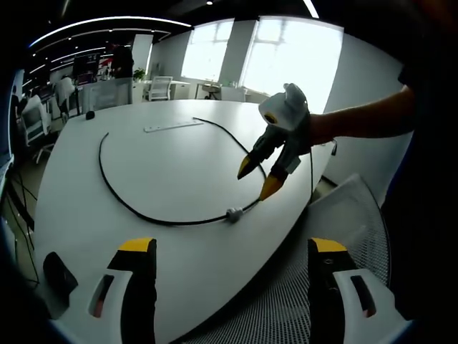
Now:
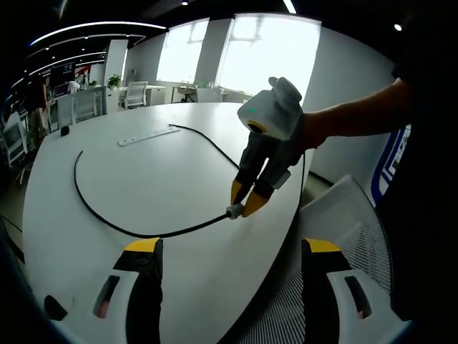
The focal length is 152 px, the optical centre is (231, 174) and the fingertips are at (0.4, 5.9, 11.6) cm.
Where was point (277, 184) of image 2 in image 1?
[289, 168]
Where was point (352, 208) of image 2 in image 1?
[359, 206]
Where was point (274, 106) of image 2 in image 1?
[284, 104]
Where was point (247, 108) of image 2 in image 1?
[264, 104]
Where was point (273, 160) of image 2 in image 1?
[285, 149]
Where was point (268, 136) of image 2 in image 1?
[278, 127]
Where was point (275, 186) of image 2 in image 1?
[288, 170]
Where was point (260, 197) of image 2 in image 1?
[276, 180]
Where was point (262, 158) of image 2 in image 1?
[274, 145]
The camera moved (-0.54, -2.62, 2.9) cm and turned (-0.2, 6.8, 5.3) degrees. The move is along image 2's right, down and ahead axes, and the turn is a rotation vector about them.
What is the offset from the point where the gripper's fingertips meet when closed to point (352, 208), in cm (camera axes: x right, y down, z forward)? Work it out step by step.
Same point in image 1: (359, 206)
Lens distortion: too large to triangulate
Depth: about 21.4 cm
Right of the camera: about 22.7 cm
Down from the camera: about 6.4 cm
From the fingertips = (right, down, depth) - fingertips = (22.7, 6.4, 21.4) - (0.4, 5.9, 11.6) = (22.3, 0.5, 9.8) cm
Between the fingers? no
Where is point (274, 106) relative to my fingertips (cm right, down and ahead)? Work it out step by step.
Same point in image 1: (284, 104)
Lens distortion: too large to triangulate
Depth: about 15.5 cm
Right of the camera: about 4.8 cm
Down from the camera: about -7.6 cm
From the fingertips = (right, down, depth) - fingertips = (4.8, -7.6, 15.5) - (0.4, 5.9, 11.6) = (4.4, -13.5, 3.9) cm
Between the fingers? no
